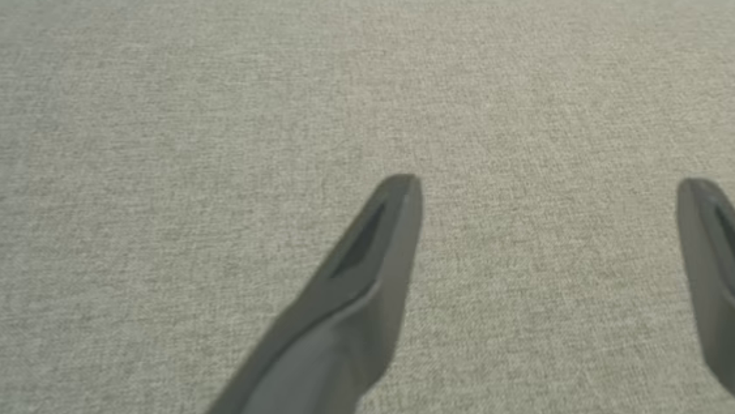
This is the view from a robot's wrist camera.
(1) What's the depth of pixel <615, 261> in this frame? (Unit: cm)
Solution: 20.0 cm
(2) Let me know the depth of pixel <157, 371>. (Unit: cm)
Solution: 18.6 cm
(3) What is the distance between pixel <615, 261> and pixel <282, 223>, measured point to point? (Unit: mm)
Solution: 110 mm
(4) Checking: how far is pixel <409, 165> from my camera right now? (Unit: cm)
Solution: 23.8 cm
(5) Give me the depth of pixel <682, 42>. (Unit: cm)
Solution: 30.8 cm
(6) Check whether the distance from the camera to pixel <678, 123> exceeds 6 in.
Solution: yes
